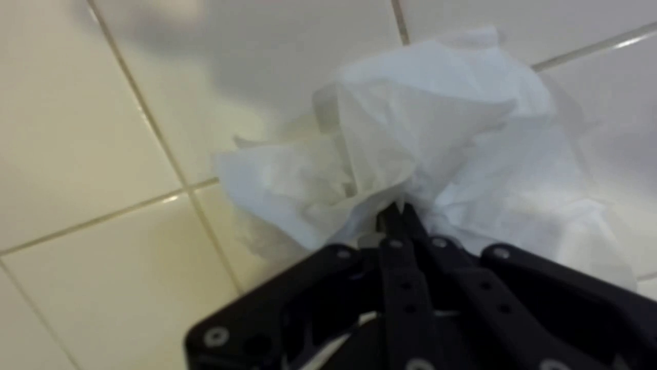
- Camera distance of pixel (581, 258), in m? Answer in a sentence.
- Pixel (581, 258) appears at a camera distance of 0.170 m.
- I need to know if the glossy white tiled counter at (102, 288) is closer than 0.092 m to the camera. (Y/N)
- N
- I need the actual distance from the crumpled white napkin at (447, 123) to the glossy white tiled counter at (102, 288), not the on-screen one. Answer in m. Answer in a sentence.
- The segment joining the crumpled white napkin at (447, 123) and the glossy white tiled counter at (102, 288) has a length of 0.186 m.
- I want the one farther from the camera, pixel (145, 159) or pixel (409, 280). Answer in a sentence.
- Comparing how far pixel (145, 159) and pixel (409, 280) are from the camera, the farther is pixel (145, 159).
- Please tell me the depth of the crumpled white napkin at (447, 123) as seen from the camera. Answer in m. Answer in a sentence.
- The estimated depth of the crumpled white napkin at (447, 123) from the camera is 0.149 m.
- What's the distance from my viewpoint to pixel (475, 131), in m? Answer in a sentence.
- Pixel (475, 131) appears at a camera distance of 0.151 m.
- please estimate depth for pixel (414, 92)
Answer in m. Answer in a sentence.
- The camera is separated from pixel (414, 92) by 0.146 m.
